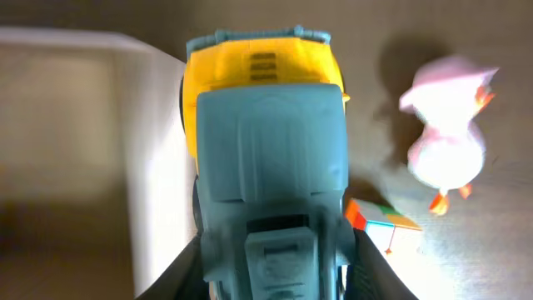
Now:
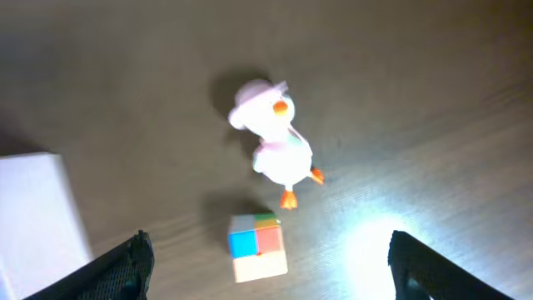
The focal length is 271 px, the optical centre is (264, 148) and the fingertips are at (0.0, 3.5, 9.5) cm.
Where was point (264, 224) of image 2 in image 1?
[401, 222]
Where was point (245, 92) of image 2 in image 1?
[438, 68]
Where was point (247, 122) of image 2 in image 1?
[422, 104]
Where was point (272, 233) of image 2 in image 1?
[410, 235]
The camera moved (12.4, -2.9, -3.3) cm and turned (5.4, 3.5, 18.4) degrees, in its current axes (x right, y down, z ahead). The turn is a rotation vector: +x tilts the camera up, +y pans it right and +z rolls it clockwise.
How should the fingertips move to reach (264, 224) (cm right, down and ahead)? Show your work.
Same point in image 1: (401, 222)
Lens distortion: small
Corrected for the turn = (401, 222) rotated by (-5.4, -3.5, -18.4) degrees = (404, 202)
Shift in x = 404 - 264 = 140 px
Pixels from centre = 404 - 264 = 140 px
Depth = (focal length * move right - pixels from centre * move ahead) / shift = (271 * 12.4 - 140 * (-3.3)) / 140 = (3360.4 - (-462)) / 140 = 3822.4 / 140 = 27.3 cm
Right of the camera = (x - centre x) * depth / focal length = (264 - 264) * 27.3 / 271 = 0.0 cm
Down from the camera = (y - centre y) * depth / focal length = (224 - 148) * 27.3 / 271 = 7.7 cm
Offset = (right, down, depth) - fingertips = (0.0, 7.7, 27.3) - (0.0, 3.5, 9.5) = (0.0, 4.2, 17.8) cm
Between the fingers? no
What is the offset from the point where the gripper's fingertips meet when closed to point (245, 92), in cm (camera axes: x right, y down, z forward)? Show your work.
Same point in image 1: (438, 68)
Lens distortion: small
Corrected for the turn = (438, 68) rotated by (-5.4, -3.5, -18.4) degrees = (383, 52)
Shift in x = 383 - 245 = 138 px
Pixels from centre = 383 - 264 = 119 px
Depth = (focal length * move right - pixels from centre * move ahead) / shift = (271 * 12.4 - 119 * (-3.3)) / 138 = (3360.4 - (-392.7)) / 138 = 3753.1 / 138 = 27.2 cm
Right of the camera = (x - centre x) * depth / focal length = (245 - 264) * 27.2 / 271 = -1.9 cm
Down from the camera = (y - centre y) * depth / focal length = (92 - 148) * 27.2 / 271 = -5.6 cm
Offset = (right, down, depth) - fingertips = (-1.9, -5.6, 27.2) - (0.0, 3.5, 9.5) = (-1.9, -9.1, 17.7) cm
Between the fingers? no
